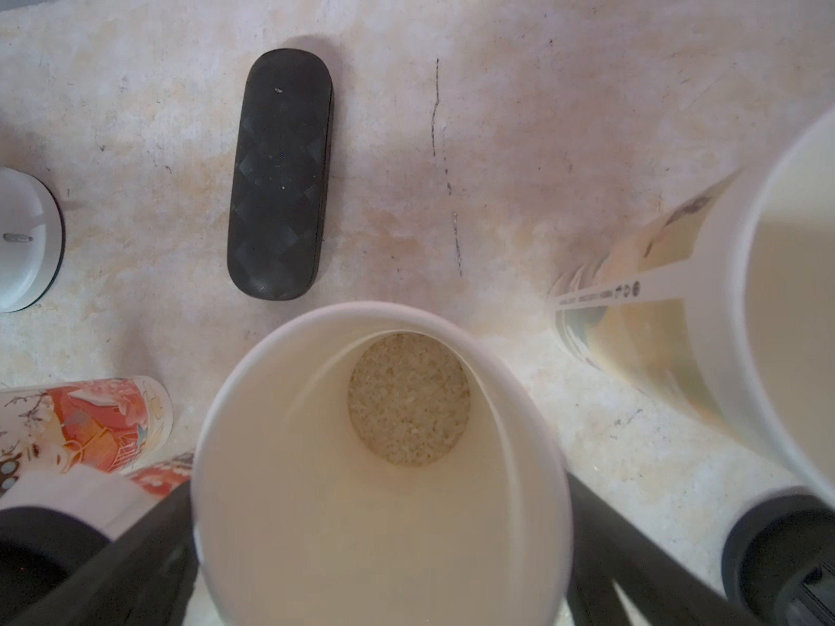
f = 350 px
the black oblong case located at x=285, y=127 camera distance (centimeters) = 23.6
fingertip-to-cup located at x=720, y=309 lateral offset (centimeters) = 7.1 to the right
the cup located at x=720, y=309 distance to camera (centimeters) = 7.2
the black oblong case lateral offset from the jaws (centimeters) = 6.2 to the left
